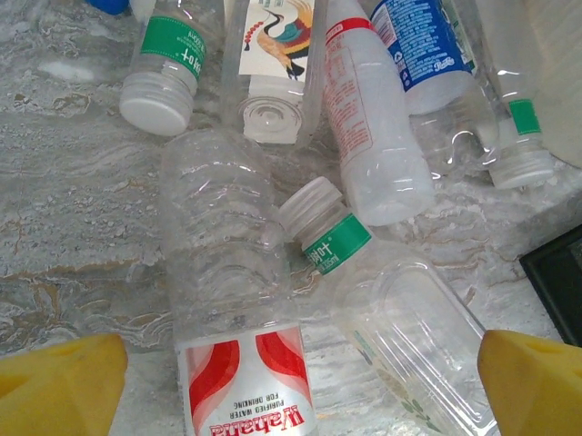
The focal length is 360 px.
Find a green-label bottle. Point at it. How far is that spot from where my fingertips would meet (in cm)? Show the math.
Where the fingertips would meet: pixel (300, 352), depth ~ 9.3 cm
Green-label bottle: pixel (329, 241), depth ~ 20.0 cm
Ahead = object depth - fingertip depth = 20.0 - 9.3 = 10.7 cm
Right of the fingertips ~ 1.8 cm
Down from the fingertips ~ -2.2 cm
Total distance = sqrt(ahead**2 + right**2 + down**2) = sqrt(10.7**2 + 1.8**2 + (-2.2)**2) = 11.1 cm
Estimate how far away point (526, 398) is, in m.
0.075
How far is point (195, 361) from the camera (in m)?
0.158
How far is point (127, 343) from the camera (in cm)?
20.1
